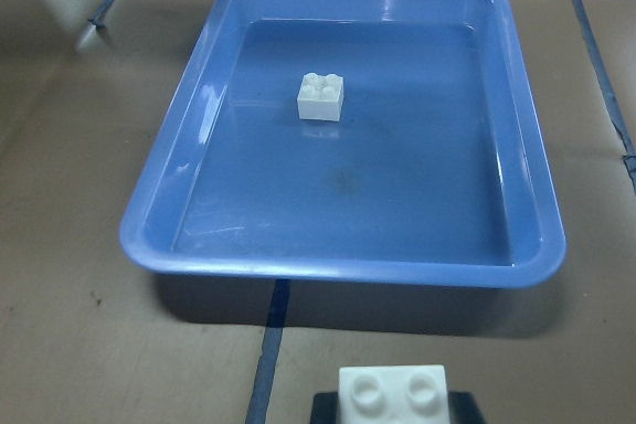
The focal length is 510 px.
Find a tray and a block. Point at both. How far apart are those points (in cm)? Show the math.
Tray: pixel (425, 189), depth ~ 36.4 cm
Block: pixel (320, 98), depth ~ 39.6 cm
Difference across the image ~ 10.6 cm
Depth difference = 39.6 - 36.4 = 3.2 cm
Straight-line distance = sqrt(difference across the image**2 + depth difference**2) = sqrt(10.6**2 + 3.2**2) = 11.1 cm
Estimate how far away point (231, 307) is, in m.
0.308
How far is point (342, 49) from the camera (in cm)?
47.0
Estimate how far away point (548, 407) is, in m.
0.269
